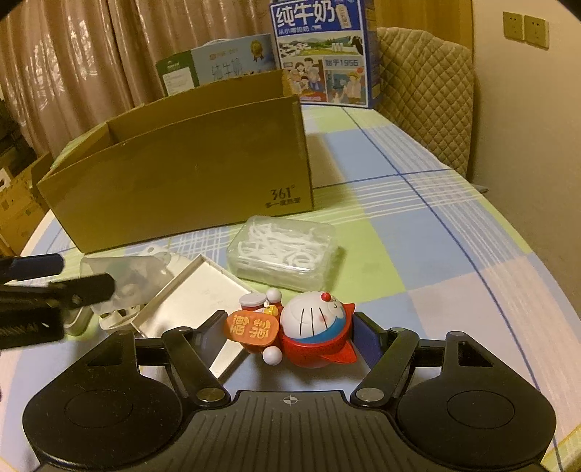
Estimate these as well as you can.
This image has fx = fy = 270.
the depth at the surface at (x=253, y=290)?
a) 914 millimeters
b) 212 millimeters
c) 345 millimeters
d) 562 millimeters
b
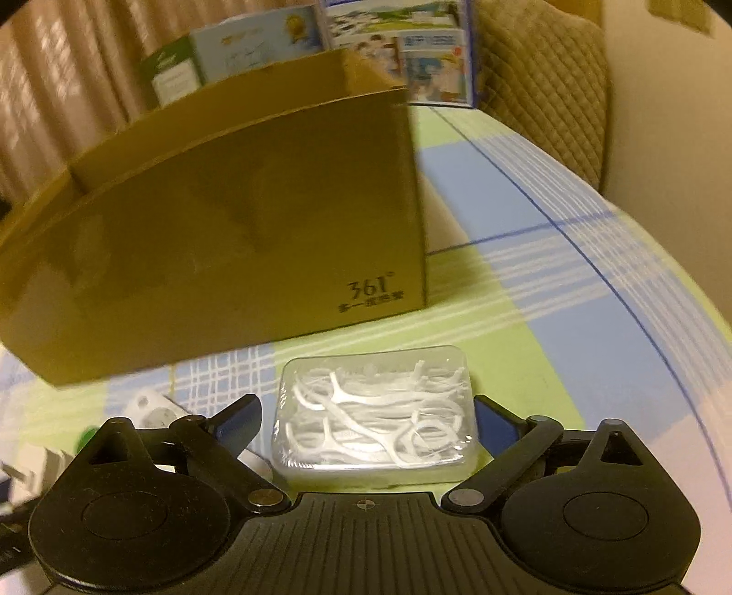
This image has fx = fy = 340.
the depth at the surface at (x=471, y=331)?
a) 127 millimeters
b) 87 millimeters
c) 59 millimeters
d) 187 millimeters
d
